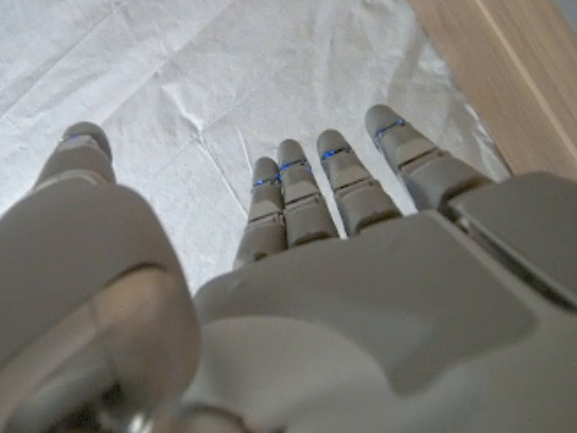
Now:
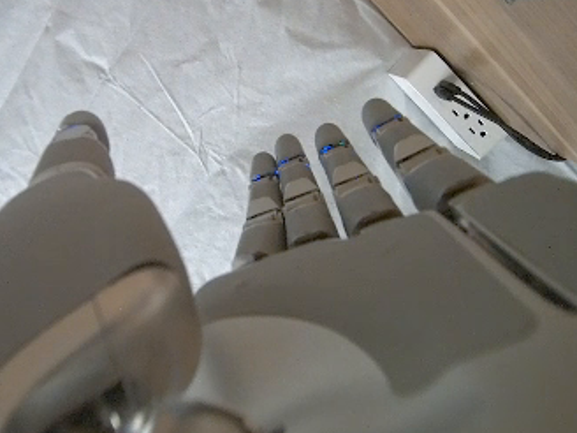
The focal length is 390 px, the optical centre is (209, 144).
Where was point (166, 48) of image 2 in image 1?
[264, 129]
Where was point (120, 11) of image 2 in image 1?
[229, 80]
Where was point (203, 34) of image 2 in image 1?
[305, 127]
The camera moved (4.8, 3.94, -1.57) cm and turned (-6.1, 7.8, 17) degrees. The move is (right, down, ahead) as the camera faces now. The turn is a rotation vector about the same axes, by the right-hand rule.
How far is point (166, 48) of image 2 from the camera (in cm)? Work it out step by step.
Same point in image 1: (264, 129)
Lens distortion: small, but non-square pixels can throw off triangulation
Estimated depth: about 55.6 cm
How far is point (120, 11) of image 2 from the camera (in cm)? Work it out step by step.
Same point in image 1: (229, 80)
Lens distortion: small, but non-square pixels can throw off triangulation
Estimated depth: about 55.0 cm
